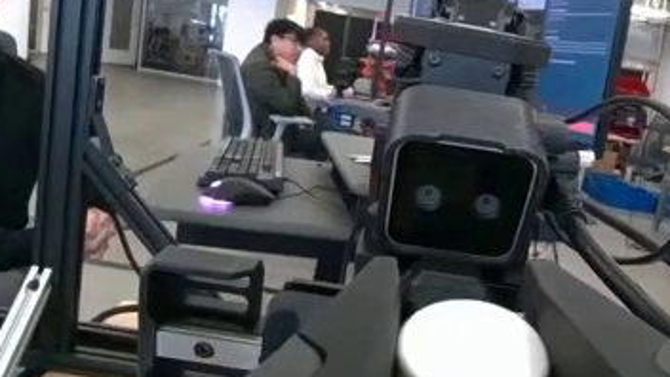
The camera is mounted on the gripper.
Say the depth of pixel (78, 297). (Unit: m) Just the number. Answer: 0.648
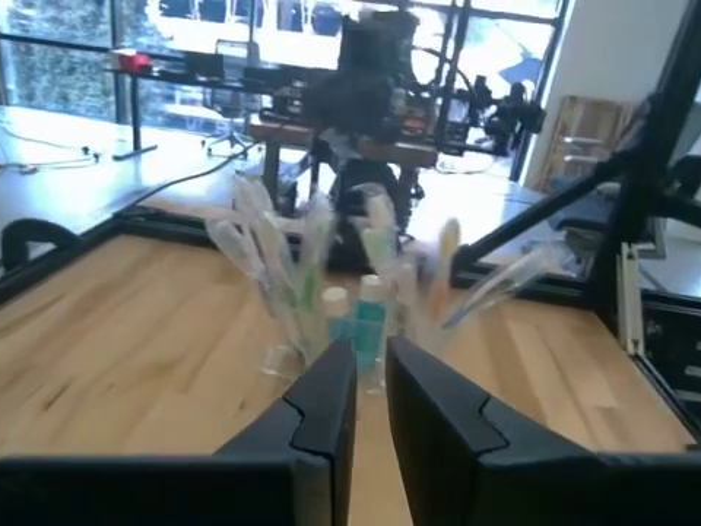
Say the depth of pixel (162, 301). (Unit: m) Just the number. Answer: 0.552
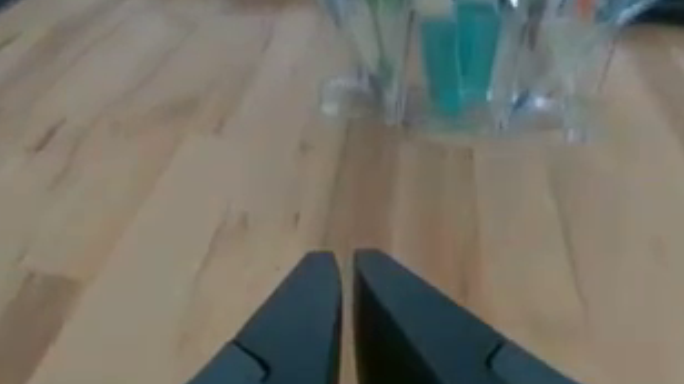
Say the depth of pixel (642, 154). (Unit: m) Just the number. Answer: 0.471
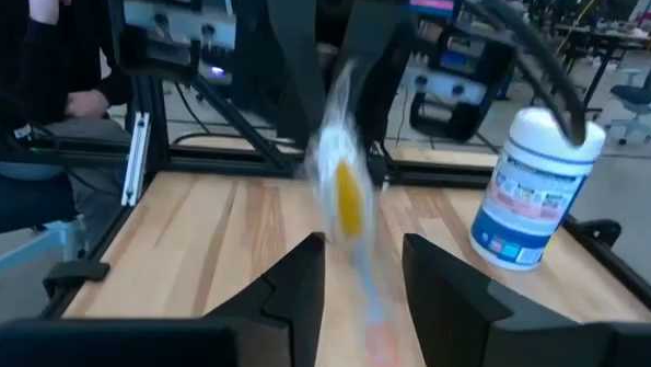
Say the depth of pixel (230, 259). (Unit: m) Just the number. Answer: 0.470
